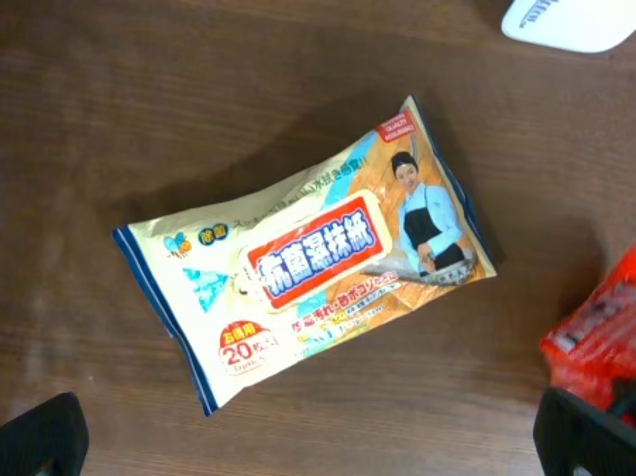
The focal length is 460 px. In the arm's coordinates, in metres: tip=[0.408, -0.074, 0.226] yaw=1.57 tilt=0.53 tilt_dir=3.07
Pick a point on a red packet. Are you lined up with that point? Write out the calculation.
Red packet: at (600, 351)
Going straight down, the gripper lands at: (298, 328)
Error right in the image ≈ 0.197 m
Error up in the image ≈ -0.012 m
Image right, in the arm's axes = (cos(yaw), sin(yaw)) = (cos(1.57), sin(1.57)) = (0.001, 1.000)
Image up, in the arm's axes = (-sin(yaw), cos(yaw)) = (-1.000, 0.001)
Move = error right × image right + error up × image up = 0.197 × (0.001, 1.000) + (-0.012) × (-1.000, 0.001) = (0.012, 0.197) m
New position = tip + move = (0.408, -0.074) + (0.012, 0.197) = (0.420, 0.123) m
Length of the move = √(0.012² + 0.197²) = 0.197 m
Lined up (within 0.02 m)? 0.197 ≥ 0.02, so no
